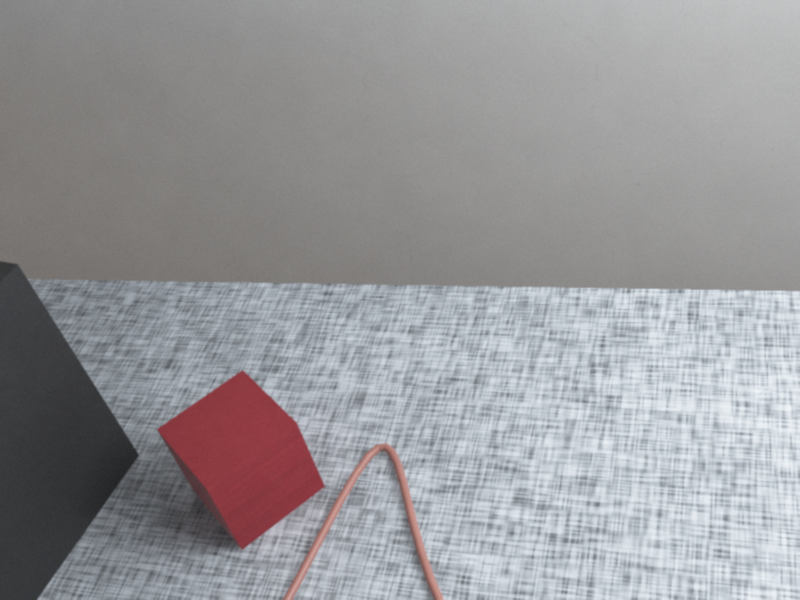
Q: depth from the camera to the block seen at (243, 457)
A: 383 mm.
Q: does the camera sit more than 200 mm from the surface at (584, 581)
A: Yes.
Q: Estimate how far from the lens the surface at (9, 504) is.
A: 387 mm.
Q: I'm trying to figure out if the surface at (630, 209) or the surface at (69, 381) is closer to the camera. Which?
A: The surface at (69, 381).
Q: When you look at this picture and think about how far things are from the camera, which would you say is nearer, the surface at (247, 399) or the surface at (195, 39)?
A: The surface at (247, 399).
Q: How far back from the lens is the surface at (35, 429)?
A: 395 mm.
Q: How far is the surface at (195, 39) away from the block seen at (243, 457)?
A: 390 mm.
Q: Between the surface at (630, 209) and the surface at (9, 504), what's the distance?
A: 461 mm.
